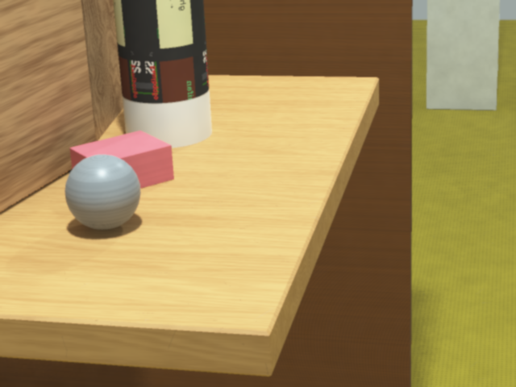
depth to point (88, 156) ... 84.7 cm.
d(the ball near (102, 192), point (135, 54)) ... 20.2 cm.
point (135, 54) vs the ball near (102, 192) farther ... Point (135, 54).
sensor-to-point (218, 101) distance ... 106.9 cm.
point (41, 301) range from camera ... 68.4 cm.
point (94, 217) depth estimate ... 76.0 cm.
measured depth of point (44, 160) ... 86.3 cm.
